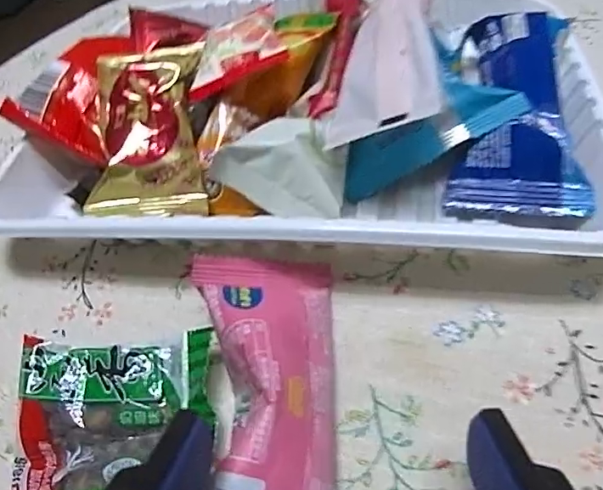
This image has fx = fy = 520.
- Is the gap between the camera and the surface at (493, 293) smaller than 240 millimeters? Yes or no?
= Yes.
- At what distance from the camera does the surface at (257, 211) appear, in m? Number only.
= 0.201
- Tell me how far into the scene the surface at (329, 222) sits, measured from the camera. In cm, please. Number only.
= 16.8
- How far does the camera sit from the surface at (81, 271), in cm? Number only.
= 21.6
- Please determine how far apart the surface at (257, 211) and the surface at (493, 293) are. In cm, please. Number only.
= 9.3
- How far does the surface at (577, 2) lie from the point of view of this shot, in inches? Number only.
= 12.5
